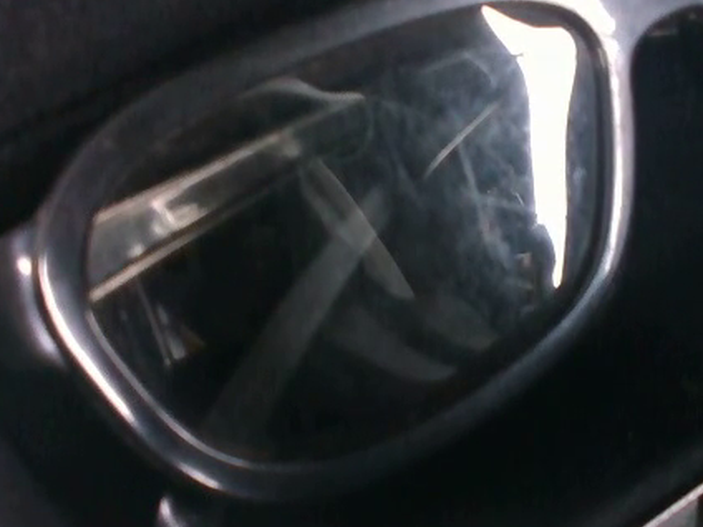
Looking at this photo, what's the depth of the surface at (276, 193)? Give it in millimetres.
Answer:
Around 104 mm.
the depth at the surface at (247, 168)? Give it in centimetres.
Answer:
It's about 10.3 cm away.
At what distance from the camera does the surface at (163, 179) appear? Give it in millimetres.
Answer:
Somewhere near 101 mm.
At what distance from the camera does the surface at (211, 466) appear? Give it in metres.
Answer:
That's 0.100 m.
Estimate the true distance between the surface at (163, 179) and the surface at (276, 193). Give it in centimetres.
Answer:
1.1 cm
